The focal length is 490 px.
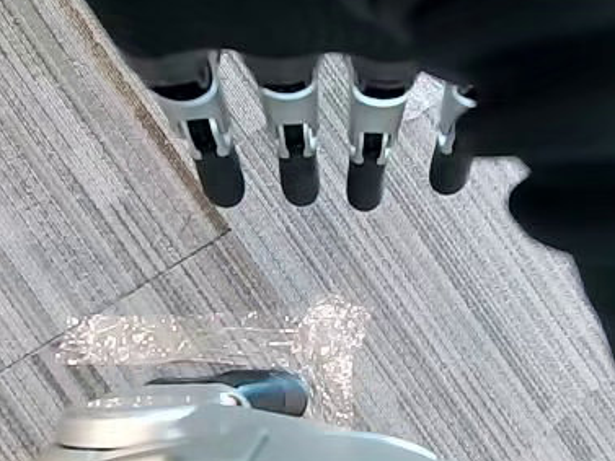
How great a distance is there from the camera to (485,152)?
0.228 ft

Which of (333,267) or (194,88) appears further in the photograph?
(333,267)

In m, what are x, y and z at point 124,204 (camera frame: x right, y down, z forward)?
(-0.199, -0.028, 0.556)

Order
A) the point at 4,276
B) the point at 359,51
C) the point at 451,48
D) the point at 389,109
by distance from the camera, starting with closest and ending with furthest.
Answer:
the point at 451,48 → the point at 359,51 → the point at 389,109 → the point at 4,276

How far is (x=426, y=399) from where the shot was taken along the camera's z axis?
1.809ft

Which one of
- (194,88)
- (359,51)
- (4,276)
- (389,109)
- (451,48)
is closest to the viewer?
(451,48)

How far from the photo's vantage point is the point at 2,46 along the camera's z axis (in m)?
0.57

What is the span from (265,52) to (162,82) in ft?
0.14

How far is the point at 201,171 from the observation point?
16.9cm

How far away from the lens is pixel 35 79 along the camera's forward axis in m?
0.56

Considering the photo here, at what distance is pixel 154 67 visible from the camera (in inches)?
4.27

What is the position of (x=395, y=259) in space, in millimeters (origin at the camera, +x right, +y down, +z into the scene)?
(103, 35, 569)

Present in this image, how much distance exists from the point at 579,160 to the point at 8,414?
60.6cm

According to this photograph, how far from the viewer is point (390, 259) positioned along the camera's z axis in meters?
0.57

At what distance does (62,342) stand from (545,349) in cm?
54.6

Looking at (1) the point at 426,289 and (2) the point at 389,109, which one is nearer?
(2) the point at 389,109

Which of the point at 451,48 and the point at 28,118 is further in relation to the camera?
the point at 28,118

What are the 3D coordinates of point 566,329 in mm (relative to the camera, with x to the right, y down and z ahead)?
(317, 122, 580)

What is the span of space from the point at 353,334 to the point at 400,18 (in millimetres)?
511

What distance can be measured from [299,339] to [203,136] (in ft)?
1.41

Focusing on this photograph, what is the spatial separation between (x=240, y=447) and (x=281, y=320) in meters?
0.42

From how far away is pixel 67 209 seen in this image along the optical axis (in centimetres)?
55.1

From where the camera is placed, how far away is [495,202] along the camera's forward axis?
0.59 meters
